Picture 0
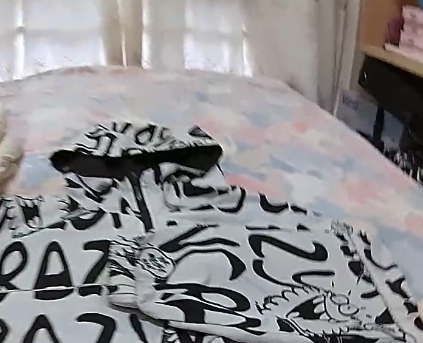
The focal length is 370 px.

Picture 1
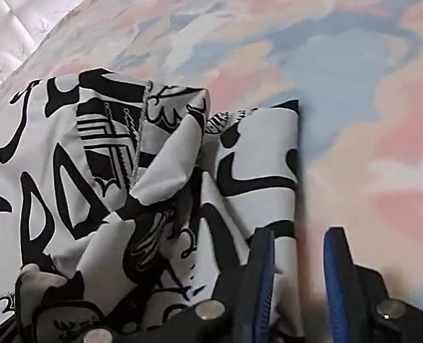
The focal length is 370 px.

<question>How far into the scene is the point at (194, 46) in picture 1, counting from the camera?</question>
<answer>around 0.430 meters</answer>
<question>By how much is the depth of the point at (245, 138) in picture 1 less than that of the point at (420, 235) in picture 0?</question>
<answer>0.360 meters</answer>
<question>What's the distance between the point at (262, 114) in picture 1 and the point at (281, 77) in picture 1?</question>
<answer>around 0.065 meters</answer>
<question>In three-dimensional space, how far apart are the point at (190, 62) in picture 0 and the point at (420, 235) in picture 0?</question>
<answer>around 1.140 meters</answer>
